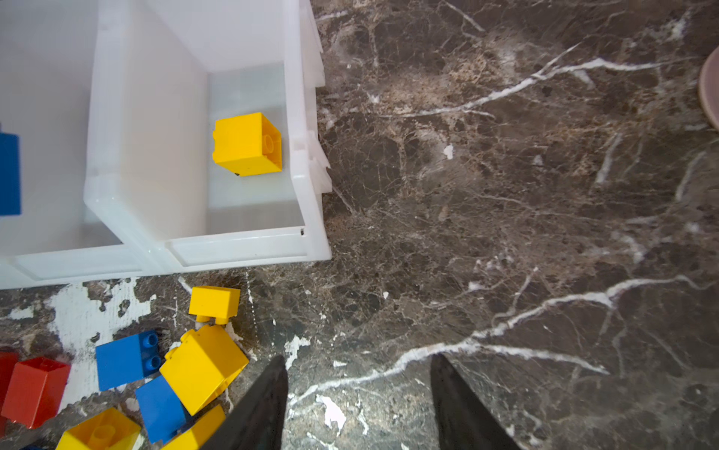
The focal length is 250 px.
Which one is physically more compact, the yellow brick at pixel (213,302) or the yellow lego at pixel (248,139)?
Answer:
yellow brick
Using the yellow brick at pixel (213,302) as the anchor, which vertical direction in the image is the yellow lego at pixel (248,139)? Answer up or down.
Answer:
up
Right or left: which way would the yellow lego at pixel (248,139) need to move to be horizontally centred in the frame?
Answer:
right
